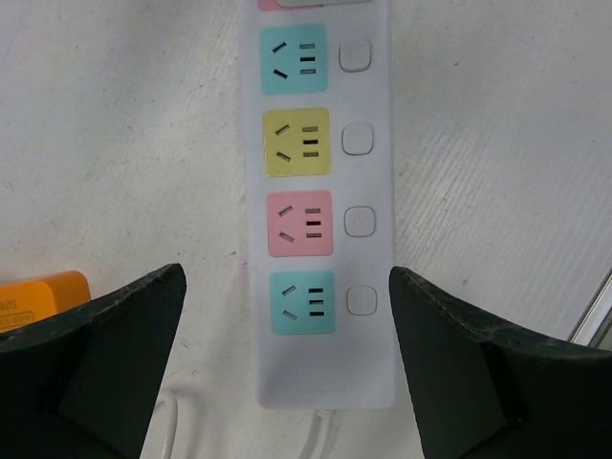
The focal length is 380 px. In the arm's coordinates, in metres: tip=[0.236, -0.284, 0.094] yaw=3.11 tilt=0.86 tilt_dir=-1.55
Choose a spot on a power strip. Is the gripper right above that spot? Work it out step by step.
Power strip: at (317, 102)
Going straight down, the gripper lands at: (294, 262)
Gap right in the image ~ 0.011 m
Gap up in the image ~ 0.081 m
Image right, in the arm's axes = (cos(yaw), sin(yaw)) = (cos(3.11), sin(3.11)) = (-1.000, 0.032)
Image up, in the arm's axes = (-sin(yaw), cos(yaw)) = (-0.032, -1.000)
Move = gap right * image right + gap up * image up = 0.011 * (-1.000, 0.032) + 0.081 * (-0.032, -1.000) = (-0.014, -0.081) m
Target = tip + move = (0.236, -0.284) + (-0.014, -0.081) = (0.222, -0.365) m
Distance to move = sqrt((-0.014)**2 + (-0.081)**2) = 0.082 m
Lined up (within 0.02 m)? 0.082 >= 0.02, so no
